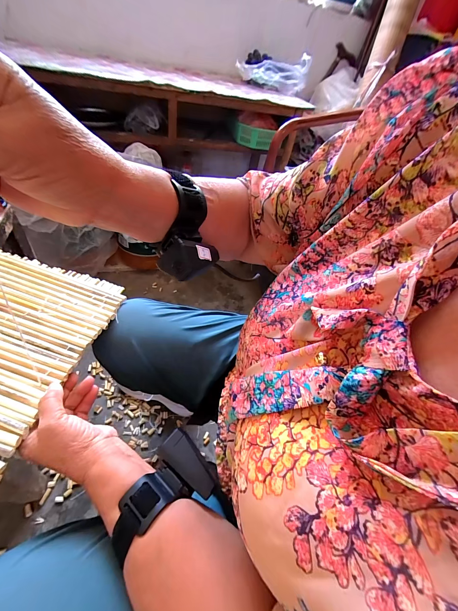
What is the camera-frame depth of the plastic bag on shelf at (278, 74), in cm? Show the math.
Opposite edges: (236, 69), (312, 60)
True size across the line of sight ≈ 32.9 cm
Size in pixels = √((312 − 236)² + (69 − 60)²) = 77 px
Focal length ≈ 260 px
Depth = focal length × true size / size in pixels = 260 × 32.9 / 77 = 111.1 cm
